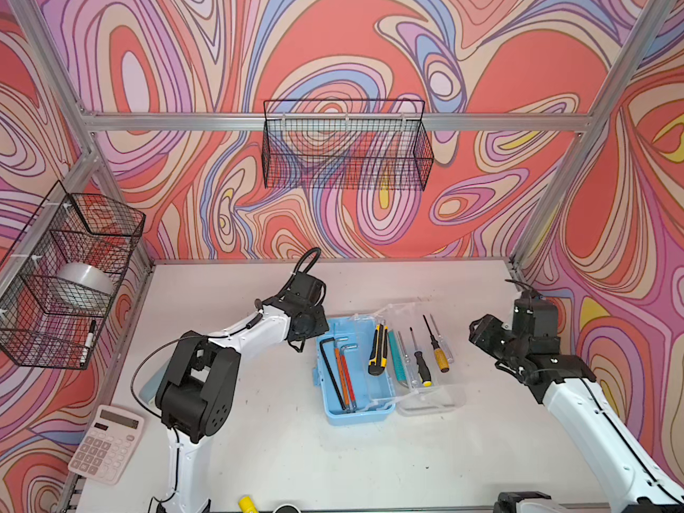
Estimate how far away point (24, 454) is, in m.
0.750
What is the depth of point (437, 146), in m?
1.007
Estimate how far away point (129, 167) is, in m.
1.017
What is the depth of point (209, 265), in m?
1.261
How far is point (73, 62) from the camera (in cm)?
83.2
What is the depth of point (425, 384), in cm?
83.2
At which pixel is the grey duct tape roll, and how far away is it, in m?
(87, 274), 0.755 m
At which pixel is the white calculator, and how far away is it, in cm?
(108, 436), 85.8 cm
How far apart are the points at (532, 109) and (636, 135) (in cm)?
21.9
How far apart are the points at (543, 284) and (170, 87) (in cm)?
113.8
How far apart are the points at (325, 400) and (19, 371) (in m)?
0.603
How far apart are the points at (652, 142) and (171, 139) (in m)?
1.055
